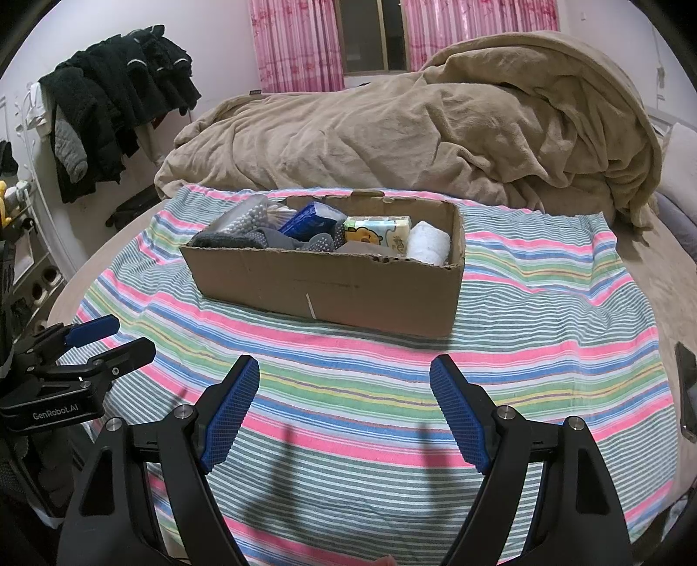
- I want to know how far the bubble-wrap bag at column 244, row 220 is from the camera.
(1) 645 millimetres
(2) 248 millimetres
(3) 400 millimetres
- (2) 248 millimetres
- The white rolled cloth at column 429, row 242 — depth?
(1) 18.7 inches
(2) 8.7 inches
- (2) 8.7 inches
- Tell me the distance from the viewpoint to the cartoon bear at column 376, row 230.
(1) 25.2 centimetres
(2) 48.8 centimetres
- (1) 25.2 centimetres
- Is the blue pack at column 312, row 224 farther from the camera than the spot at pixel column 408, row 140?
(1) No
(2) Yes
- (1) No
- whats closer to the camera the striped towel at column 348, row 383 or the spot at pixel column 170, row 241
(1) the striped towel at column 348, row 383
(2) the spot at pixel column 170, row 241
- (1) the striped towel at column 348, row 383
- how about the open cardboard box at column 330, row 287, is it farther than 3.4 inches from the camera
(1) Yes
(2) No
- (1) Yes
